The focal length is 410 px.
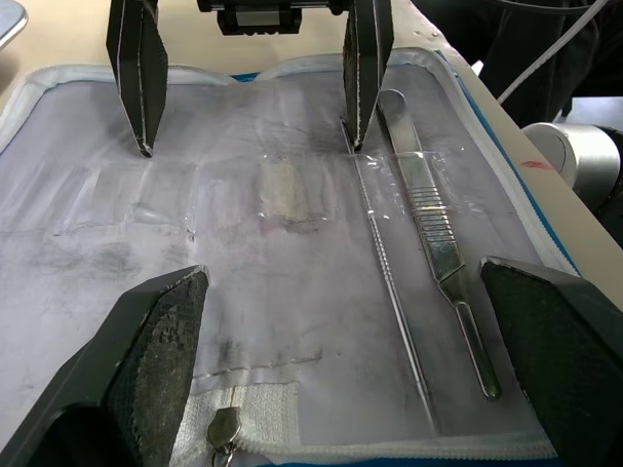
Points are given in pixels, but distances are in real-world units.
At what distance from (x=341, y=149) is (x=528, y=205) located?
60 mm

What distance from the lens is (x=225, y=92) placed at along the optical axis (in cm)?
16.3

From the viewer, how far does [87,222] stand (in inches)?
4.45

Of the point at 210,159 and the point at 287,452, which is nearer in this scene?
the point at 287,452

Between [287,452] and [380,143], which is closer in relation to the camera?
[287,452]

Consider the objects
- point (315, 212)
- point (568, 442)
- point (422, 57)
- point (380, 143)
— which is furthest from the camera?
point (422, 57)

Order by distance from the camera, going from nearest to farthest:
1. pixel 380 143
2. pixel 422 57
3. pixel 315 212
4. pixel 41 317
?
pixel 41 317
pixel 315 212
pixel 380 143
pixel 422 57

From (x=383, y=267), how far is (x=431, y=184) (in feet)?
0.118

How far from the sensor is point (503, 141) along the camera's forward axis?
0.470 feet

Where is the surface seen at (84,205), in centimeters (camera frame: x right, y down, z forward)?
(-6.7, -0.8, 11.8)

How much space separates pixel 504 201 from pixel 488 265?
1.25 inches

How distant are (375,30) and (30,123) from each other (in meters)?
0.128

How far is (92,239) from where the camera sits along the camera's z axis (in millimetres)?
109

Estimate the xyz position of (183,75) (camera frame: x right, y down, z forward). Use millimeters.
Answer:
(-54, -67, 169)

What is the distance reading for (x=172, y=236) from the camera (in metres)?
0.110

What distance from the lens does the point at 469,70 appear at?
0.592 feet

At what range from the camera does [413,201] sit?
0.119 meters

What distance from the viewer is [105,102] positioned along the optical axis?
15.7cm

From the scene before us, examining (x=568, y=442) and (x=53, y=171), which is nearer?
(x=568, y=442)

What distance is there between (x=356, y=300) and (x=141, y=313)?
5.0cm

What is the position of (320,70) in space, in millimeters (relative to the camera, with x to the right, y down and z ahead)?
(4, -70, 173)

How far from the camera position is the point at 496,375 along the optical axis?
0.086 meters

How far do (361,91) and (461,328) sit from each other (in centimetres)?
8.0
